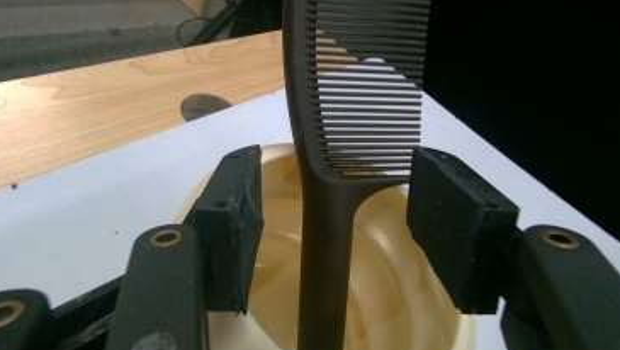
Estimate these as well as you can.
**Need depth of the dark brown comb located at column 338, row 138 from the camera. Answer in metres. Return JSON.**
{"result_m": 0.116}

**Find the distance between the spot at column 306, row 170 and the camera. Answer in metres. Return JSON.**
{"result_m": 0.115}

**When you look at this photo, can you tell me which of the two, the spot at column 454, row 106 or the spot at column 102, row 84, is positioned farther away from the camera that took it? Return JSON.**
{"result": "spot at column 454, row 106"}

**What's the z-distance of the spot at column 70, row 33 from the camera? Answer in metres. Return JSON.**
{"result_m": 1.293}

**In this picture, how far from the camera is the spot at column 260, row 58? Answer in metres. Return JSON.**
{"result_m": 0.395}

